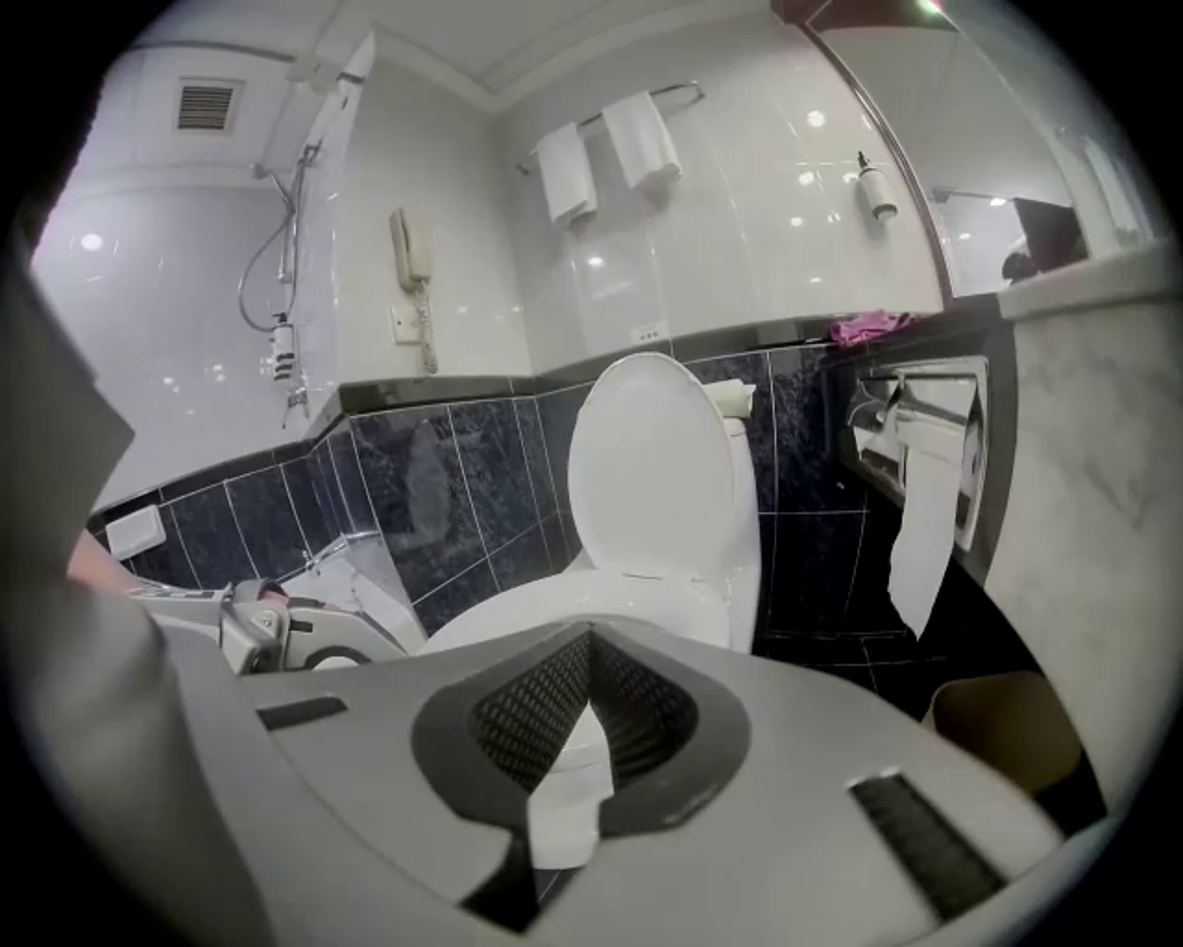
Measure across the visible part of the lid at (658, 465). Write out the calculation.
True span ≈ 32.7 cm
Edge pixels: (570, 465), (731, 465)
Span in the image = 731 − 570 = 161 px
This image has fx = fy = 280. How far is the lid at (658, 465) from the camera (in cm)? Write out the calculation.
Depth = focal length × true span ÷ span in the image = 280 × 32.7 ÷ 161 = 56.9 cm
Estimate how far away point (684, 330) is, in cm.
62.2
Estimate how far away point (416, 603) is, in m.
0.524
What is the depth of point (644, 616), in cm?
45.8
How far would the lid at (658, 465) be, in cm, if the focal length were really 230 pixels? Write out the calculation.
Depth = focal length × true span ÷ span in the image = 230 × 32.7 ÷ 161 = 46.7 cm
